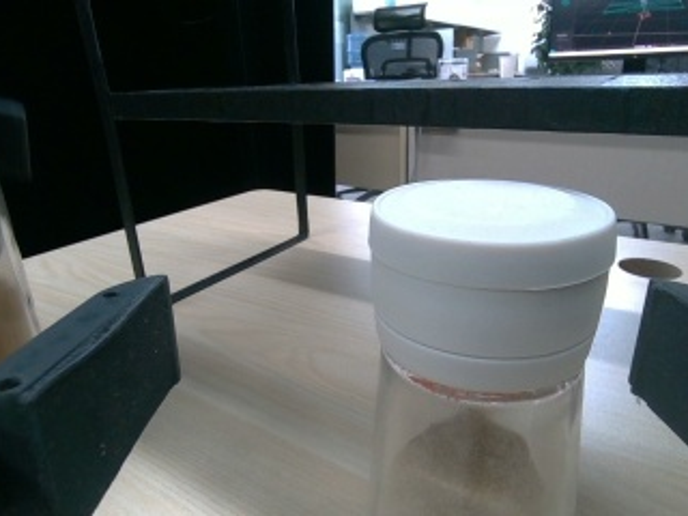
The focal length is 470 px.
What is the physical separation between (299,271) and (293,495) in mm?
253

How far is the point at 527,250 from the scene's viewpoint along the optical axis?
95 mm

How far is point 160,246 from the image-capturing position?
0.526 metres

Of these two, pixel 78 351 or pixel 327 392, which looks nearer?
pixel 78 351

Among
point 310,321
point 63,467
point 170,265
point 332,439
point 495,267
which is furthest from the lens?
point 170,265

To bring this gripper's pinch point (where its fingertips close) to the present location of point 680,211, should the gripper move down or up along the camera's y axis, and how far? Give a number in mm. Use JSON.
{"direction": "up", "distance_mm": 151}

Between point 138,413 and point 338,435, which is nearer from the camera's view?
point 138,413

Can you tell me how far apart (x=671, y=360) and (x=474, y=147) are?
1.769m

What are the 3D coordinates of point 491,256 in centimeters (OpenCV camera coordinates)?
(3.0, 0.0, 9.6)

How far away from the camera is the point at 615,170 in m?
1.490

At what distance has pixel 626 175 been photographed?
147.7cm

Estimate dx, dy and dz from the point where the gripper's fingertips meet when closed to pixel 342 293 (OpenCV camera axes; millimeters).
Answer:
(-13, 24, 286)

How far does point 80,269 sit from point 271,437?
12.69 inches

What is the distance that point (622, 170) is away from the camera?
1.479m

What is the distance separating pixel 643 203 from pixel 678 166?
5.60 inches

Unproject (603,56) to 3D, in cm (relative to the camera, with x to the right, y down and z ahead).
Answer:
(97.9, -76.0, 172.3)

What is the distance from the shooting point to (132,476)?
0.223 meters

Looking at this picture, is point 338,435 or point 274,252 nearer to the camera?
point 338,435

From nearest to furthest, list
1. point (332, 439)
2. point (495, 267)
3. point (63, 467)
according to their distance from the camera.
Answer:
point (63, 467) < point (495, 267) < point (332, 439)

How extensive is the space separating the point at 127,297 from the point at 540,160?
1737mm

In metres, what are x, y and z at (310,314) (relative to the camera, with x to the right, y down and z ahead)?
(-0.026, 0.044, 0.365)

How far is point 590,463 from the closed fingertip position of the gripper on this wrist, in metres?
0.176

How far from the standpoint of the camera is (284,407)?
10.43 inches

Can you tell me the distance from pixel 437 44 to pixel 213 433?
2.749 meters

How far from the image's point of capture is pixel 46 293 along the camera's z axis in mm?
419

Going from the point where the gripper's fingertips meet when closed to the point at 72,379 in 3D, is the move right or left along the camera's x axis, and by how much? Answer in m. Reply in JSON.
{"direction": "left", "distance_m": 0.049}

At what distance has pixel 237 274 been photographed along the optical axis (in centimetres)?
44.6
